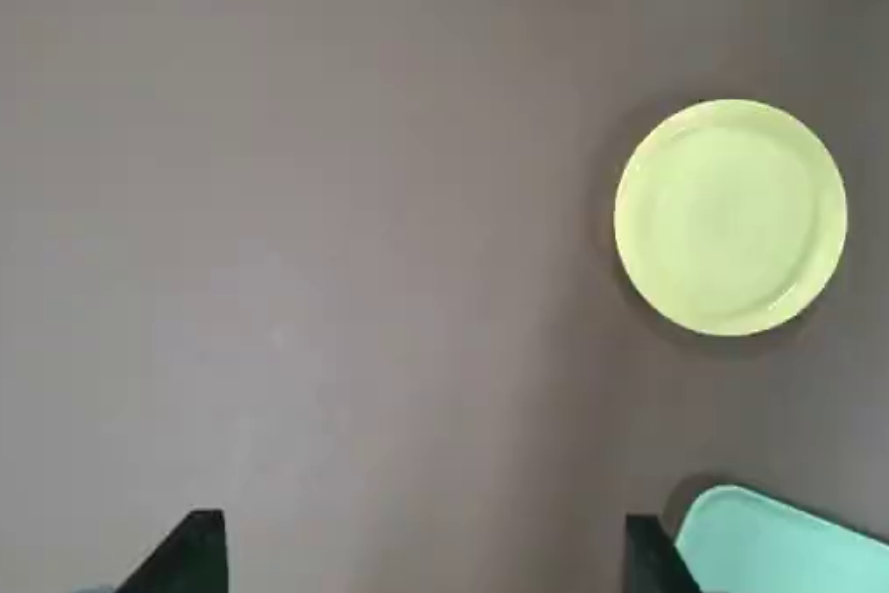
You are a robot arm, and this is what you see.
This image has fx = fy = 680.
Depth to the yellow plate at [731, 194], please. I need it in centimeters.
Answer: The depth is 54.6 centimeters.
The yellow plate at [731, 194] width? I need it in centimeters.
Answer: roughly 18.5 centimeters
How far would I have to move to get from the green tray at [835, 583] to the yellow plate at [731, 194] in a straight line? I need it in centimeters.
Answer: Straight line: 33.5 centimeters.
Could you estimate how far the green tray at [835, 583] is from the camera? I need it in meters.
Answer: About 0.558 meters.
